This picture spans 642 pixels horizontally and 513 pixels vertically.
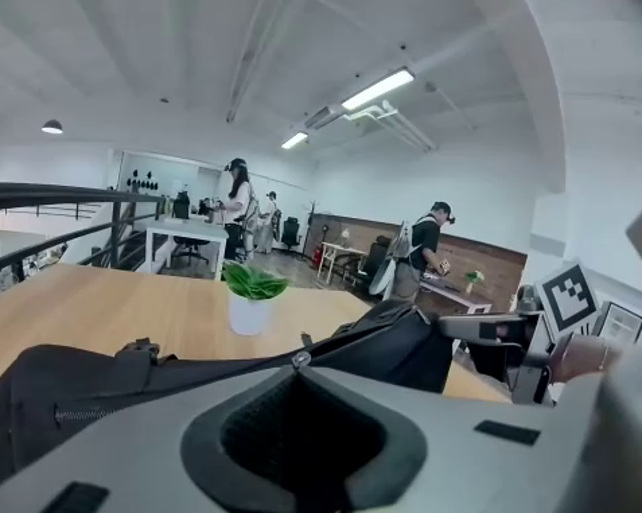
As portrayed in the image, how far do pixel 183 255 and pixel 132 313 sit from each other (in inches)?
125.25

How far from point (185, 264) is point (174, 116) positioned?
444.1 cm

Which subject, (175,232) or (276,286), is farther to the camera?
(175,232)

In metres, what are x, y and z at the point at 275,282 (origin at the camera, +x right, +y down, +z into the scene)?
(-0.097, 0.054, 0.421)

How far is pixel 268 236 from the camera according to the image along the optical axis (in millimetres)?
5213

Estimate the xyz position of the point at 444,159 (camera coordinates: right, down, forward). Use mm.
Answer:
(1992, -1542, 2916)

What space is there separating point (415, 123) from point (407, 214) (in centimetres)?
166.7

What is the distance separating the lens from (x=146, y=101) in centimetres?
342.2

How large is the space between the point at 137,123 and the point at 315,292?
6.568 meters

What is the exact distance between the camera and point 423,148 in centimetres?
311.3

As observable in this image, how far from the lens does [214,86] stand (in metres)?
3.255

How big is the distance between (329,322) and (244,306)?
0.968ft

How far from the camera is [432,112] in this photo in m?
2.679

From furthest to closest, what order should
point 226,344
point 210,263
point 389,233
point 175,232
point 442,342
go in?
1. point 389,233
2. point 210,263
3. point 175,232
4. point 226,344
5. point 442,342

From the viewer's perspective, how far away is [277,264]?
4475 mm

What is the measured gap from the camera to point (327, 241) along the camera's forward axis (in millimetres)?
5090

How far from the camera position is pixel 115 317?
0.288 meters

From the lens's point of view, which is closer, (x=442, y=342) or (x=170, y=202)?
(x=442, y=342)

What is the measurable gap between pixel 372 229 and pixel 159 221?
3523 millimetres

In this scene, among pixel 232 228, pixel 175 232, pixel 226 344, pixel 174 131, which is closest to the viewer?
pixel 226 344

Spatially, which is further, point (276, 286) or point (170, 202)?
point (170, 202)

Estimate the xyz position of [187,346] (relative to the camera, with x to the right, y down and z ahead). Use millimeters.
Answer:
(-244, 167, 306)

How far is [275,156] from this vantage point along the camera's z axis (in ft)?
17.857
